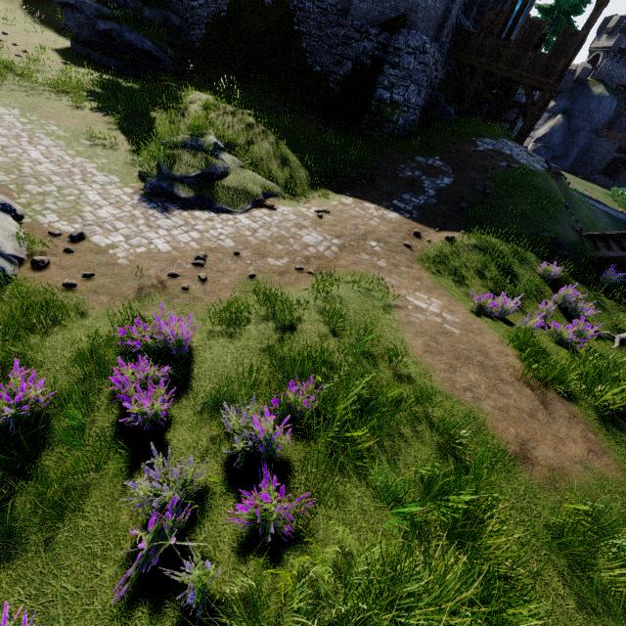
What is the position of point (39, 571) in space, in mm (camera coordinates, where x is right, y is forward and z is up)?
(-2470, 2828, -2338)

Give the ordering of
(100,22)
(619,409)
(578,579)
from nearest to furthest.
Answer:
1. (578,579)
2. (619,409)
3. (100,22)

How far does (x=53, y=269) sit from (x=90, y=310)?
4.62 ft

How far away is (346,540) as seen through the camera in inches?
120

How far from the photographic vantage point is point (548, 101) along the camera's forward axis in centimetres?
2066

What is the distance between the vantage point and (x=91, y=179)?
29.1 feet

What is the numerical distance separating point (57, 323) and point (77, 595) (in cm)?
393

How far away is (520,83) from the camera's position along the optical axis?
744 inches

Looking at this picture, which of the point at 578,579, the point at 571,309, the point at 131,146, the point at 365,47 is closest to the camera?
the point at 578,579

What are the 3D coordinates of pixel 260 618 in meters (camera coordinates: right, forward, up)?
(-0.41, 2.43, -2.38)

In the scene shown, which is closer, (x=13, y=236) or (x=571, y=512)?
(x=571, y=512)

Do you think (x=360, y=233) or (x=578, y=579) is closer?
(x=578, y=579)

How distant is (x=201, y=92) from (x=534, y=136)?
5085cm

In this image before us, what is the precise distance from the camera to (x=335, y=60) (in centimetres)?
1620

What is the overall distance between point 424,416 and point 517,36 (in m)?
22.7

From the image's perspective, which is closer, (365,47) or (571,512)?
(571,512)

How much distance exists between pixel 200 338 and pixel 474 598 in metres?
4.78

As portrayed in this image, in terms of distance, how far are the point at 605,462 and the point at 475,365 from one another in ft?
7.22

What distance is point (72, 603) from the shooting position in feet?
8.64

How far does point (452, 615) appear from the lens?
2.64 meters

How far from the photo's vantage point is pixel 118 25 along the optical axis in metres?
18.3

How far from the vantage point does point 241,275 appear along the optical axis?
7.44 meters

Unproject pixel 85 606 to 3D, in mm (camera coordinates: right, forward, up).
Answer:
(-1897, 2611, -2452)
